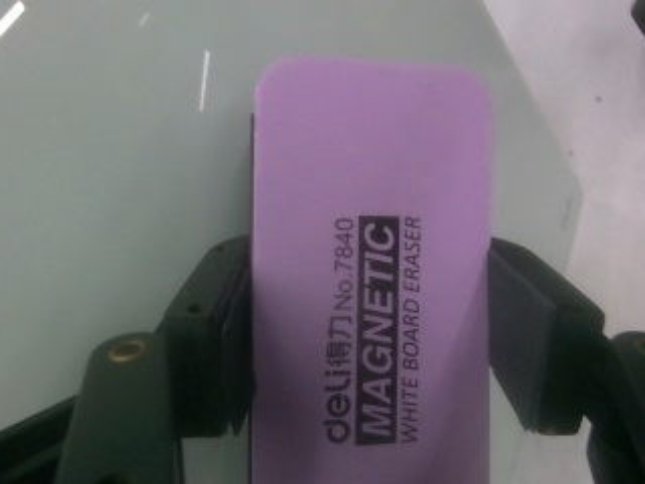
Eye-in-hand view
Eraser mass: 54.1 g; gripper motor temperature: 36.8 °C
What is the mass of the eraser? The eraser's mass is 54.1 g.
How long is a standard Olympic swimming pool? A standard Olympic swimming pool is 50 metres long.
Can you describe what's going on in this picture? A purple magnetic whiteboard eraser with dark printed lettering sits between the two black fingers of a gripper. Behind it is a smooth, pale grey-green surface with a few bright reflections, and a lighter whitish area shows on the right.
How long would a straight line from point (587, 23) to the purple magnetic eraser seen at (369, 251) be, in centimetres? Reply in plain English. The actual distance between point (587, 23) and the purple magnetic eraser seen at (369, 251) is close to 33.7 cm.
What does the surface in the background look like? It is a smooth, slightly shiny pale grey-green surface, with a whitish area beyond its edge on the right.
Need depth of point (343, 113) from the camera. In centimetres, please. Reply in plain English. In this image, the depth of point (343, 113) is roughly 8.3 cm.
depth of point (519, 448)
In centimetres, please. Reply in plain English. From the look of it, point (519, 448) is 20.1 cm from the camera.
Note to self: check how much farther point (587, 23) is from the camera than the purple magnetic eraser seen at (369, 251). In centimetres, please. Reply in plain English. Along the optical axis, point (587, 23) lies beyond the purple magnetic eraser seen at (369, 251) by 23.3 cm.
